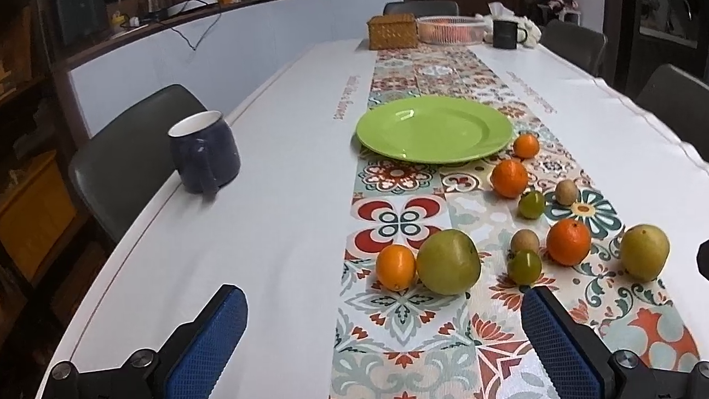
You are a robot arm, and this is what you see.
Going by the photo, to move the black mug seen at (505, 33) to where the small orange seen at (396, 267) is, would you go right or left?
Left
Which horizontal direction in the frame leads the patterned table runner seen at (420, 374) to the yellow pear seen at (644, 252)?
Right
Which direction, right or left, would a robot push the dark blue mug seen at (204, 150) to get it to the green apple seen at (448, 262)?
Right
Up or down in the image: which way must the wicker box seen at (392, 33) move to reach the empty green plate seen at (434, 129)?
Down
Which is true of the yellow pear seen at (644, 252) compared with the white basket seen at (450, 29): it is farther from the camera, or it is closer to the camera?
Closer
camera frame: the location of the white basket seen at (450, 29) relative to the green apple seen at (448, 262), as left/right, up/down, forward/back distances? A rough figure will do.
17 centimeters right, 58 centimeters up and 77 centimeters forward
